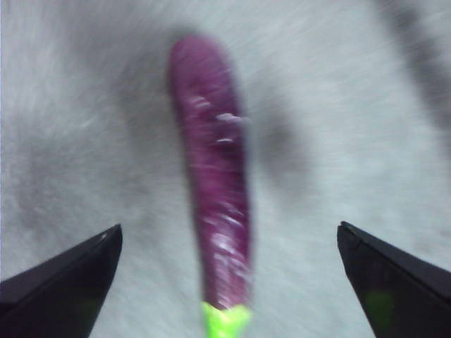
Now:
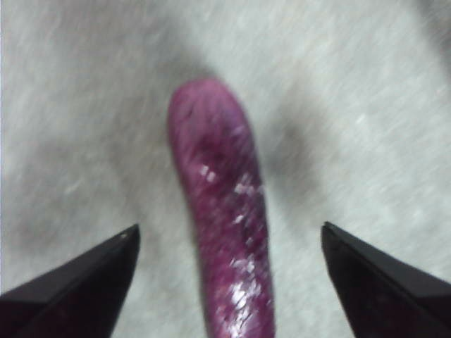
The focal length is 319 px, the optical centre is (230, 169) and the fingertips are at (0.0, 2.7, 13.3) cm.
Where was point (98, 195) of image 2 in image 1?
[107, 131]
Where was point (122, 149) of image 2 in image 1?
[129, 95]
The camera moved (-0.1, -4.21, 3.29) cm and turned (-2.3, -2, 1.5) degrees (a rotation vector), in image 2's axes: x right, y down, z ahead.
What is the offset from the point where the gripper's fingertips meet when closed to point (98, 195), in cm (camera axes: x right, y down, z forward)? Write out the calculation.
Same point in image 1: (107, 131)
Lens distortion: small
Without the rotation = (107, 131) rotated by (2.3, 2, -1.5) degrees = (118, 122)
Shift in y = 122 - 195 = -73 px
Pixels from centre = 122 - 169 = -47 px
Depth = (focal length * move down - pixels from centre * move ahead) / shift = (319 * (-4.21) - (-47) * 3.29) / (-73) = (-1342.99 - (-154.63)) / (-73) = -1188.36 / (-73) = 16.3 cm
Right of the camera = (x - centre x) * depth / focal length = (98 - 230) * 16.3 / 319 = -6.7 cm
Down from the camera = (y - centre y) * depth / focal length = (195 - 169) * 16.3 / 319 = 1.3 cm
Offset = (right, down, depth) - fingertips = (-6.7, 1.3, 16.3) - (0.0, 2.7, 13.3) = (-6.7, -1.4, 3.0) cm
Between the fingers? no
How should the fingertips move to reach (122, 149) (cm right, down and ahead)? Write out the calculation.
Same point in image 1: (129, 95)
Lens distortion: small
Without the rotation = (129, 95) rotated by (2.3, 2, -1.5) degrees = (138, 85)
Shift in y = 85 - 149 = -64 px
Pixels from centre = 85 - 169 = -84 px
Depth = (focal length * move down - pixels from centre * move ahead) / shift = (319 * (-4.21) - (-84) * 3.29) / (-64) = (-1342.99 - (-276.36)) / (-64) = -1066.63 / (-64) = 16.7 cm
Right of the camera = (x - centre x) * depth / focal length = (122 - 230) * 16.7 / 319 = -5.7 cm
Down from the camera = (y - centre y) * depth / focal length = (149 - 169) * 16.7 / 319 = -1.0 cm
Offset = (right, down, depth) - fingertips = (-5.7, -1.0, 16.7) - (0.0, 2.7, 13.3) = (-5.7, -3.7, 3.4) cm
Between the fingers? no
